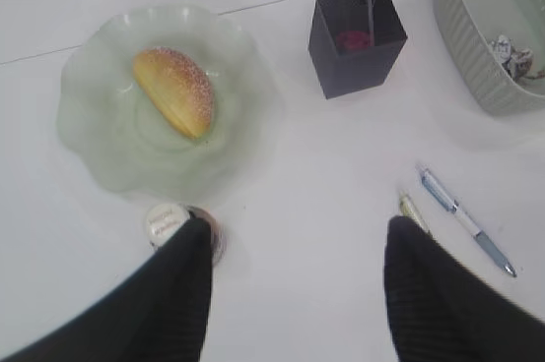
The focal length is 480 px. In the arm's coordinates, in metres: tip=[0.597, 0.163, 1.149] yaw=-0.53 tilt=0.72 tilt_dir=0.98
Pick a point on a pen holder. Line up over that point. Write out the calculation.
Pen holder: at (349, 64)
Going straight down, the gripper lands at: (273, 289)
Error right in the picture ≈ 0.070 m
Error up in the picture ≈ 0.209 m
Picture right, in the arm's axes = (cos(yaw), sin(yaw)) = (cos(-0.53), sin(-0.53)) = (0.863, -0.506)
Picture up, in the arm's axes = (-sin(yaw), cos(yaw)) = (0.506, 0.863)
Move = error right × picture right + error up × picture up = 0.070 × (0.863, -0.506) + 0.209 × (0.506, 0.863) = (0.166, 0.145) m
New position = tip + move = (0.597, 0.163) + (0.166, 0.145) = (0.763, 0.308) m
Distance to move = √(0.166² + 0.145²) = 0.220 m
Already lined up (within 0.02 m)? 0.220 ≥ 0.02, so no
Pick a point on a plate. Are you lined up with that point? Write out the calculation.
Plate: at (109, 123)
Going straight down, the gripper lands at: (273, 289)
Error right in the picture ≈ -0.179 m
Error up in the picture ≈ 0.167 m
Picture right, in the arm's axes = (cos(yaw), sin(yaw)) = (cos(-0.53), sin(-0.53)) = (0.863, -0.506)
Picture up, in the arm's axes = (-sin(yaw), cos(yaw)) = (0.506, 0.863)
Move = error right × picture right + error up × picture up = -0.179 × (0.863, -0.506) + 0.167 × (0.506, 0.863) = (-0.070, 0.235) m
New position = tip + move = (0.597, 0.163) + (-0.070, 0.235) = (0.527, 0.398) m
Distance to move = √((-0.070)² + 0.235²) = 0.245 m
Lined up (within 0.02 m)? 0.245 ≥ 0.02, so no
